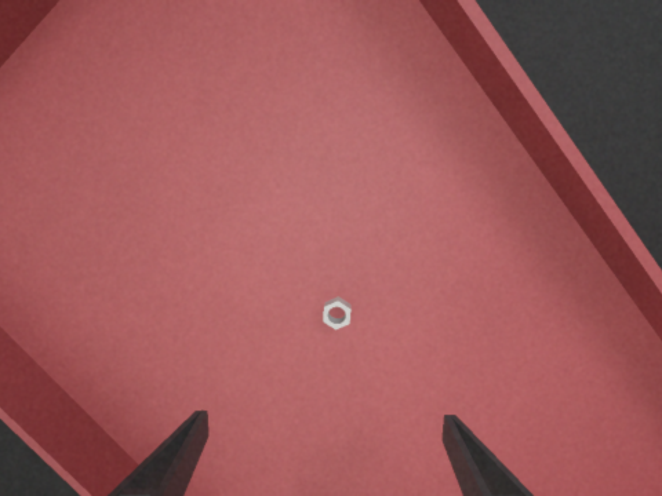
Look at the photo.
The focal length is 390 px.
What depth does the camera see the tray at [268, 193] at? 13.7 centimetres
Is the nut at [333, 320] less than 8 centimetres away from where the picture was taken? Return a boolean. False
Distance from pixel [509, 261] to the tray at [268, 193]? 8.8 centimetres
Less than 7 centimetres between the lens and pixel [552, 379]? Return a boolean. False
